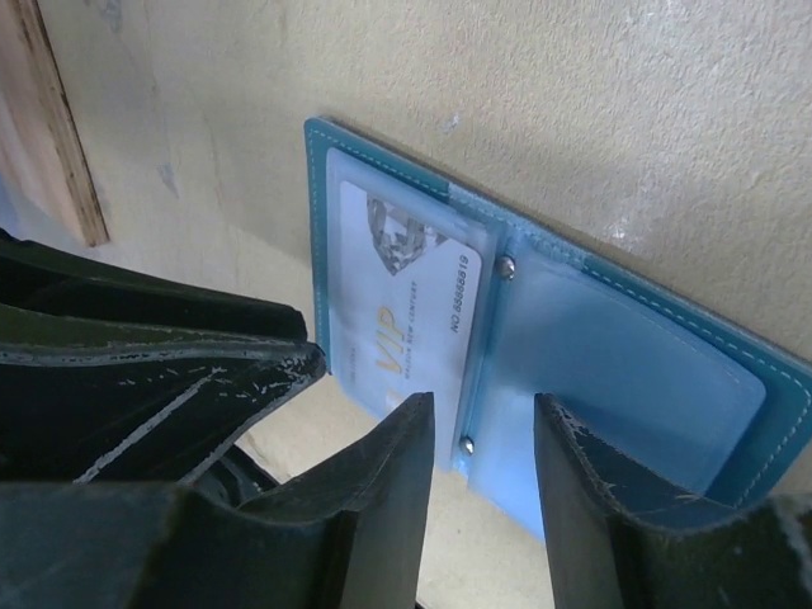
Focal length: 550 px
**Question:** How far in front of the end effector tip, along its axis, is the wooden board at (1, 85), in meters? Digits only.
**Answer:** 0.242

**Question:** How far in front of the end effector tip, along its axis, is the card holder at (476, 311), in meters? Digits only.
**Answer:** 0.020

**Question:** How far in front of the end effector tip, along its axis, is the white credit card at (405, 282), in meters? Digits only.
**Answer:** 0.036

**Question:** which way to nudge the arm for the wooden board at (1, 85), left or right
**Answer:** left

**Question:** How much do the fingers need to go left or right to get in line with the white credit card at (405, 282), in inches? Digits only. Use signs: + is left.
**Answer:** +0.9

